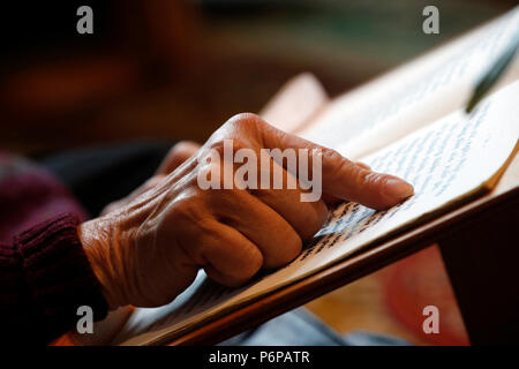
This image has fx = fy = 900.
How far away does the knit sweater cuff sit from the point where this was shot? 61.2 centimeters
